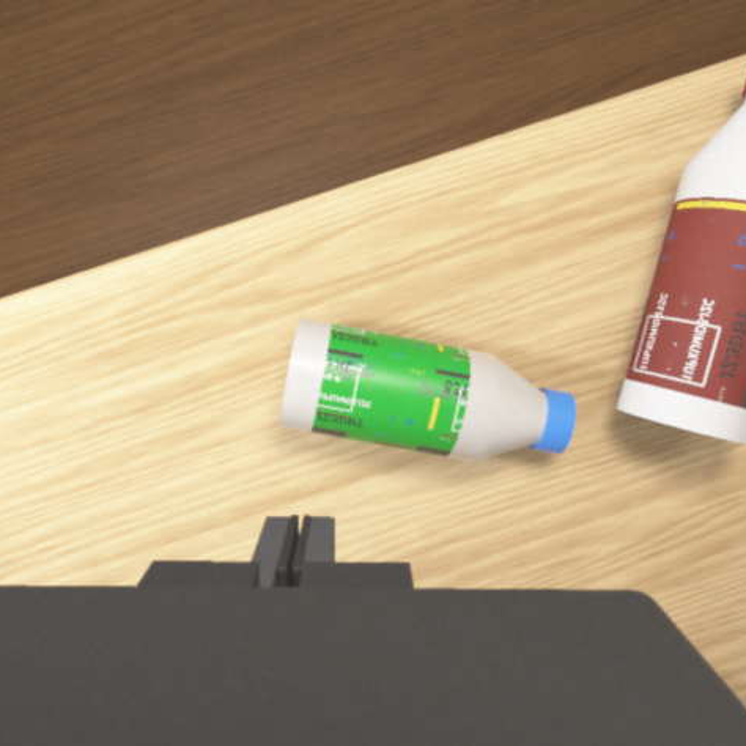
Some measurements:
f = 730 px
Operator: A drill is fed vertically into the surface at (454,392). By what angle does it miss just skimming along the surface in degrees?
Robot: 75°
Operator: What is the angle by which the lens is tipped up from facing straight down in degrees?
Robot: 7°
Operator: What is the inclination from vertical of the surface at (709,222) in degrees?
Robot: 37°
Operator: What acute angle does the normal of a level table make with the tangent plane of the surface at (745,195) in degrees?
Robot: 60°
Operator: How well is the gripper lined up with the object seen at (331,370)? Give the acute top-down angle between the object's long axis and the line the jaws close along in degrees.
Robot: 11°
